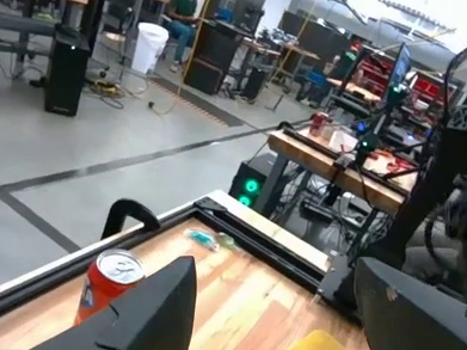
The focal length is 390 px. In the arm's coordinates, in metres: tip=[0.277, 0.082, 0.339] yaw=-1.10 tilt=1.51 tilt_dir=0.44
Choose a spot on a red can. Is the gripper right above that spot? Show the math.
Red can: at (116, 270)
Where the gripper would land: below the picture
Gap right in the picture ~ -0.077 m
Gap up in the picture ~ 0.274 m
Picture right, in the arm's axes = (cos(yaw), sin(yaw)) = (cos(-1.10), sin(-1.10)) = (0.454, -0.891)
Picture up, in the arm's axes = (-sin(yaw), cos(yaw)) = (0.891, 0.454)
Move = gap right * picture right + gap up * picture up = -0.077 * (0.454, -0.891) + 0.274 * (0.891, 0.454) = (0.209, 0.193) m
New position = tip + move = (0.277, 0.082) + (0.209, 0.193) = (0.486, 0.275) m
Distance to move = sqrt(0.209**2 + 0.193**2) = 0.284 m
Lined up (within 0.02 m)? 0.284 >= 0.02, so no
